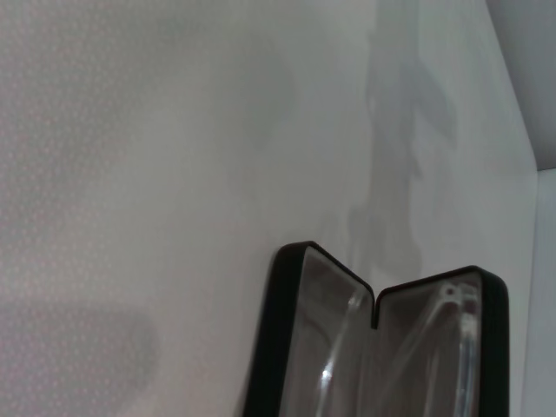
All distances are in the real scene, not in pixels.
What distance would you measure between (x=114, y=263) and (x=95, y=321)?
0.061 ft

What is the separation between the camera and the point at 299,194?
260 mm

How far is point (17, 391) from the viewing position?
5.53 inches

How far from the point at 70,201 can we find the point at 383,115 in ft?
0.791

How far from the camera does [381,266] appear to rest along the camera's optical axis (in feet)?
1.064

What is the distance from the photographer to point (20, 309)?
5.64 inches

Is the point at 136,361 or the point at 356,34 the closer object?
the point at 136,361

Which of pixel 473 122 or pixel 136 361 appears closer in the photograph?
pixel 136 361

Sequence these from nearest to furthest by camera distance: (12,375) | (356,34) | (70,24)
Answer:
1. (12,375)
2. (70,24)
3. (356,34)

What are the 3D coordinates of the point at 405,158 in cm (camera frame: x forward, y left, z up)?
(37.5, -8.6, 3.6)

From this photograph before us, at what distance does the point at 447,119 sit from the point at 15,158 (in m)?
0.384

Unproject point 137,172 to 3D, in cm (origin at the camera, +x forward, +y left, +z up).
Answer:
(18.0, 5.0, 1.3)

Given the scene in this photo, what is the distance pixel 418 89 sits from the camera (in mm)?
409

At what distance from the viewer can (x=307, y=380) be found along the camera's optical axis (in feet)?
0.741

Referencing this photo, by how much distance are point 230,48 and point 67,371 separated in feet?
0.475

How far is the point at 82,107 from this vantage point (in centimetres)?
16.6

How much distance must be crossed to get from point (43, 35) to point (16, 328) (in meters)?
0.085

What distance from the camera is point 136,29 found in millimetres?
187

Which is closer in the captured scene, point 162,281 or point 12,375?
point 12,375

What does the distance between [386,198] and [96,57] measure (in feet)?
0.708

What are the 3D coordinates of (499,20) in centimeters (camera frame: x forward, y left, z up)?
(63.1, -25.6, 22.5)

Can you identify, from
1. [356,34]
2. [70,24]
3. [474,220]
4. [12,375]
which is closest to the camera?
[12,375]

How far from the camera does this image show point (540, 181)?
0.690m
